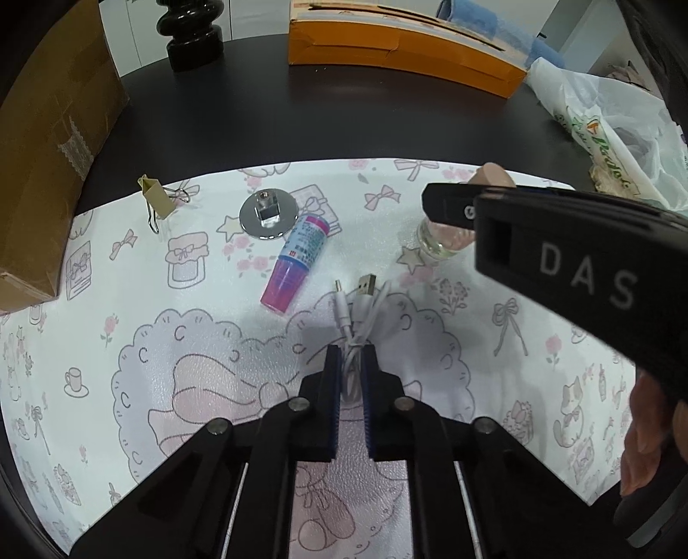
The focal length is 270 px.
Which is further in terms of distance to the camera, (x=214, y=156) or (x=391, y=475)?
(x=214, y=156)

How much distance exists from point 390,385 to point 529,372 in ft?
0.439

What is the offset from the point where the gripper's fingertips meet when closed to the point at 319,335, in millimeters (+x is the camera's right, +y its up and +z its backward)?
(-17, 7, -11)

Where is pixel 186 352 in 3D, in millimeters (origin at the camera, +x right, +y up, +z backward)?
(-93, -39, -125)

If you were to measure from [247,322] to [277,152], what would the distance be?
128 millimetres

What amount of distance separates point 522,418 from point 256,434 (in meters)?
0.177

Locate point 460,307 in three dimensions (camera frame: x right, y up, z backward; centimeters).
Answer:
(7.1, -1.5, -15.9)

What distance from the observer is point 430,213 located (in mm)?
116

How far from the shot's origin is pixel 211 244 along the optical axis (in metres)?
0.147

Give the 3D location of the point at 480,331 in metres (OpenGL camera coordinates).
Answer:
(0.085, -0.031, -0.156)

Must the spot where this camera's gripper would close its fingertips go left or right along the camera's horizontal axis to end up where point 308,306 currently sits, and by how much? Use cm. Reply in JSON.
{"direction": "left", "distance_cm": 2.3}

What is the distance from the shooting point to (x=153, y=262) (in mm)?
137

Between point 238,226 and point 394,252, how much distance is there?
3.95 inches

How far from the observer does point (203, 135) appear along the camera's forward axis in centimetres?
17.5

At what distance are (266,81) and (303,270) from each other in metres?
0.231

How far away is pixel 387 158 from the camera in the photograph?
0.622ft

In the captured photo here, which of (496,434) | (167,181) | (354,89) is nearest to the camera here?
(496,434)

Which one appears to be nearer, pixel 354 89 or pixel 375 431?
pixel 375 431

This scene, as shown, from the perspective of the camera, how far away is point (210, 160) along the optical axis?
16.7 centimetres

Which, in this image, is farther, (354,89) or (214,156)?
(354,89)

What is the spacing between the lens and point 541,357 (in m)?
0.158

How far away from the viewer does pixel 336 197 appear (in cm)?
17.1

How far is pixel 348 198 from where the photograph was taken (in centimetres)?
17.2

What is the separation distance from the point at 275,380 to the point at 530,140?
0.393 meters

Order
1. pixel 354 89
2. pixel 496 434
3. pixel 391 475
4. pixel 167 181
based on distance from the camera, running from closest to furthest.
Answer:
pixel 496 434 → pixel 391 475 → pixel 167 181 → pixel 354 89

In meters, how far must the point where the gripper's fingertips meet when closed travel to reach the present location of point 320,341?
0.019

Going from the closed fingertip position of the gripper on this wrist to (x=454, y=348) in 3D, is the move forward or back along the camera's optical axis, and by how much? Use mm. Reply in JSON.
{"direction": "forward", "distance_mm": 20}
